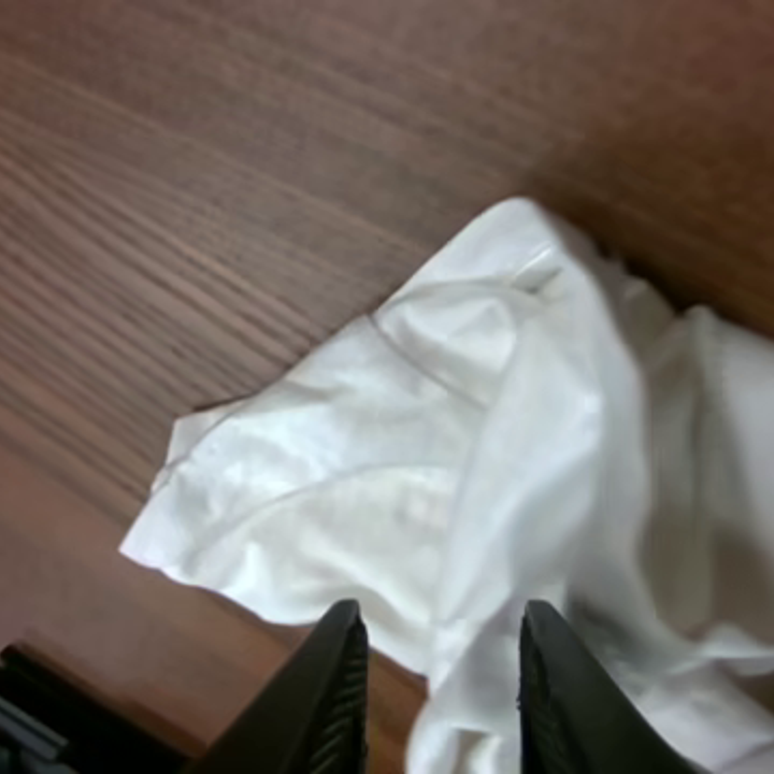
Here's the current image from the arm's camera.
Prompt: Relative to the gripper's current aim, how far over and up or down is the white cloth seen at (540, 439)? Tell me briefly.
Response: 1.8 cm to the right and 0.7 cm up, roughly.

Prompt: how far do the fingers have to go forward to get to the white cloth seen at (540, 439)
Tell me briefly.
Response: Around 4.1 cm to go.

